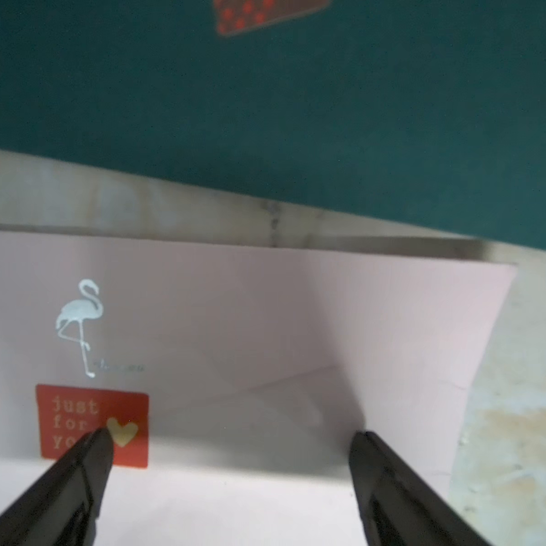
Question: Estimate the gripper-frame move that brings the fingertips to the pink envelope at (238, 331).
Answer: The pink envelope at (238, 331) is 0.0 centimetres to the right, 3.5 centimetres up and 0.8 centimetres forward.

